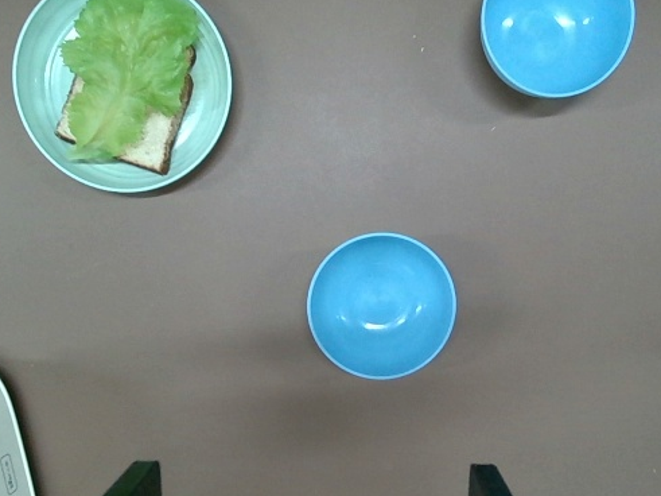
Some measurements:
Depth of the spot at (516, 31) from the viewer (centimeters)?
around 49.9 centimeters

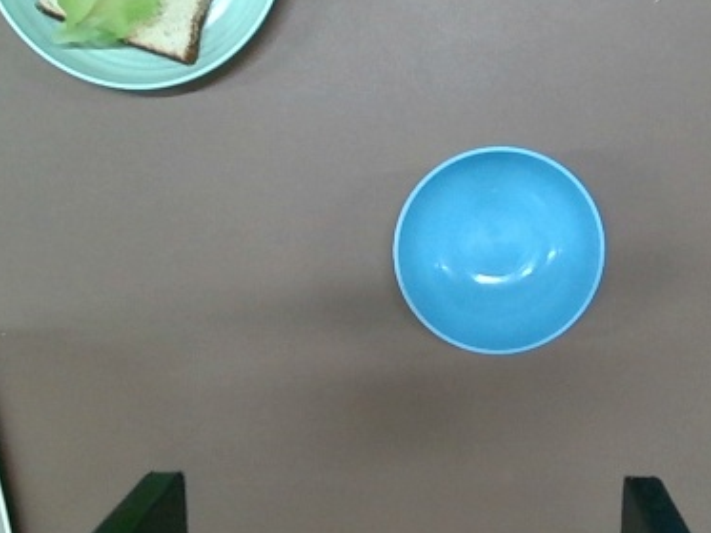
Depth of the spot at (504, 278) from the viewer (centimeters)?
around 50.7 centimeters

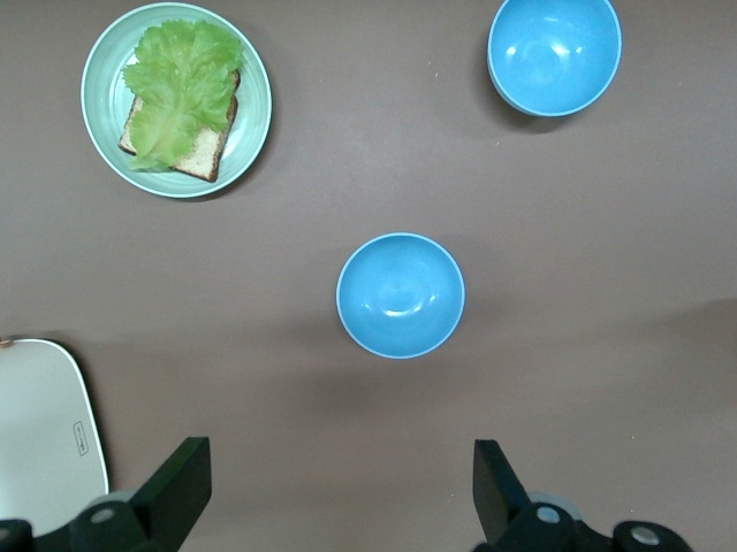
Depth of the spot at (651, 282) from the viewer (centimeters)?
around 52.4 centimeters

